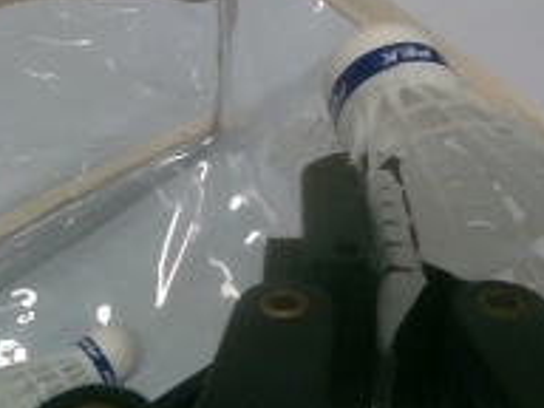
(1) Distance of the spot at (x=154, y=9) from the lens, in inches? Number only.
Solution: 14.2
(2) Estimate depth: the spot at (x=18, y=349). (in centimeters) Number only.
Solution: 31.0
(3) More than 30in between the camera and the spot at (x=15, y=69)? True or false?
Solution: false
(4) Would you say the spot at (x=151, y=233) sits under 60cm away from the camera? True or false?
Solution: true
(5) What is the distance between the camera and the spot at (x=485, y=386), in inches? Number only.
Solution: 2.5
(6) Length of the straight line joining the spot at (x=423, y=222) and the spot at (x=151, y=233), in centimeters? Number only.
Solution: 25.3
